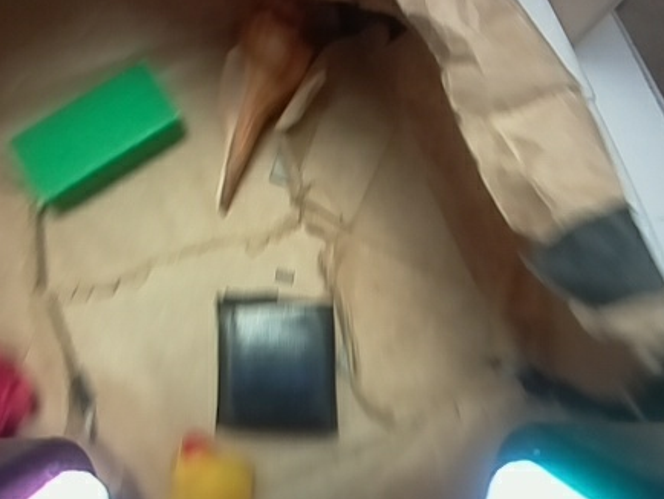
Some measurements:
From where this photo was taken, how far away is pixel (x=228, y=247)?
~20.2cm
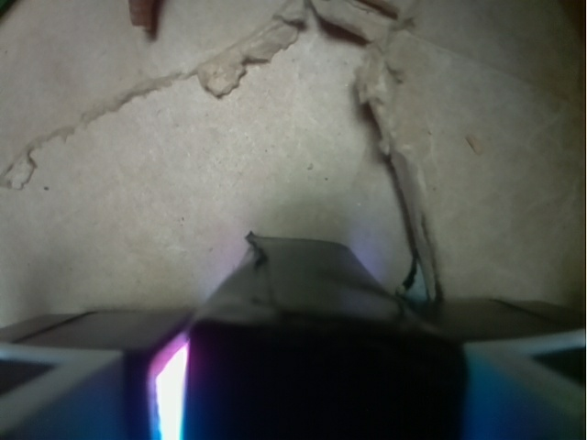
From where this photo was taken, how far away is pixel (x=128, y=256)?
~6.0cm
